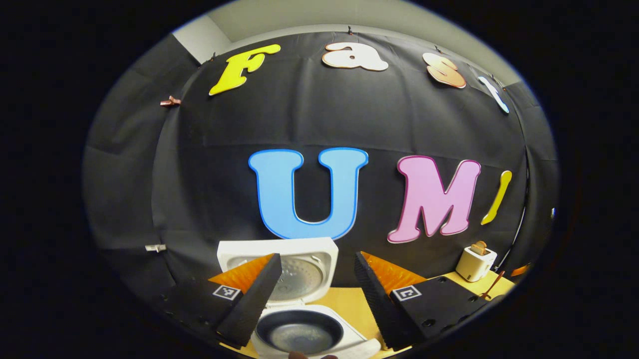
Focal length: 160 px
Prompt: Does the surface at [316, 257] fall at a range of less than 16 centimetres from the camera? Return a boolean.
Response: False

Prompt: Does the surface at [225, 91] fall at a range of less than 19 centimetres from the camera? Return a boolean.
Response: False

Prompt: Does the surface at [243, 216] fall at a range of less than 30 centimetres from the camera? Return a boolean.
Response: False

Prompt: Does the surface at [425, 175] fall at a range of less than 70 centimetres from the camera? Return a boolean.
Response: True

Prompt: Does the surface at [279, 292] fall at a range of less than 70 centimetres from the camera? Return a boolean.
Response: True

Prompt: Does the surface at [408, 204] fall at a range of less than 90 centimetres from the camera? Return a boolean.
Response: True

